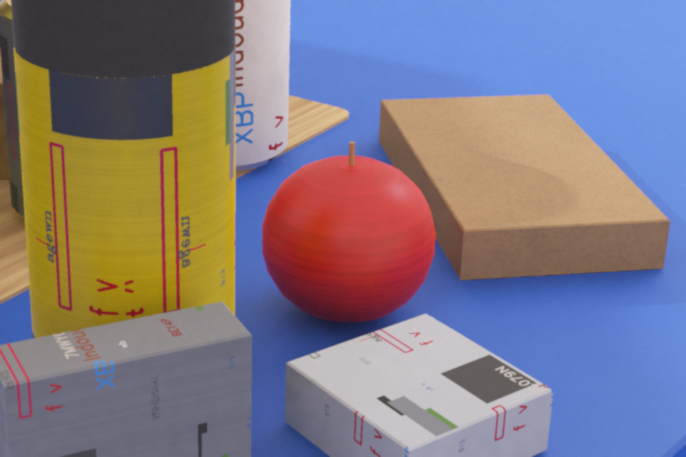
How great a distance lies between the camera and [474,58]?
0.977 m

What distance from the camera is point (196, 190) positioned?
1.581 ft

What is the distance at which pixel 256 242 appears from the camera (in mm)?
694

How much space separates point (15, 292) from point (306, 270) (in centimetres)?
14.1

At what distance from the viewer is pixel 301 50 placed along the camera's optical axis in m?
0.979

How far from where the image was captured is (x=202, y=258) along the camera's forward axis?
49.5 cm

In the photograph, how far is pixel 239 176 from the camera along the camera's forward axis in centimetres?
76.8

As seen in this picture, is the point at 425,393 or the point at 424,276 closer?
the point at 425,393

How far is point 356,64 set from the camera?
0.954 m

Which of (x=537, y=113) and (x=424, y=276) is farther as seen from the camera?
(x=537, y=113)

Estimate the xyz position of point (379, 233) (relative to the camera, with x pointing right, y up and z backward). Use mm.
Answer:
(15, -2, -583)

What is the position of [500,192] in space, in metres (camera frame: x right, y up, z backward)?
(0.078, 0.018, -0.694)

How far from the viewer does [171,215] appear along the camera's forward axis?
48.0 cm

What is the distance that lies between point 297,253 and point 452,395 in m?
0.106

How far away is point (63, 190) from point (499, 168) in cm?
30.3

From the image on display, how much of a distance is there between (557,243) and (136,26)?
282 mm

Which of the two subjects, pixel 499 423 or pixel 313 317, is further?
pixel 313 317
